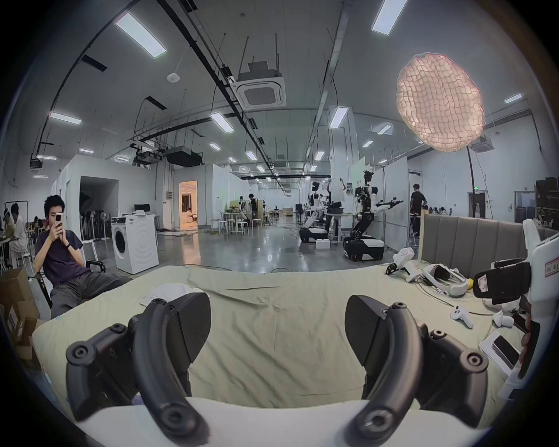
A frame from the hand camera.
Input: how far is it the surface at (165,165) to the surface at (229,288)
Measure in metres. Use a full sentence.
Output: The actual distance between the surface at (165,165) and the surface at (229,288) is close to 7.52 metres.
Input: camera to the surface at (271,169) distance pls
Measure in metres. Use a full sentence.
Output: The depth of the surface at (271,169) is 7.24 metres.
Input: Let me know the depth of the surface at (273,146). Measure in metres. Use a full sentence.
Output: From the lens, the surface at (273,146) is about 7.31 metres away.
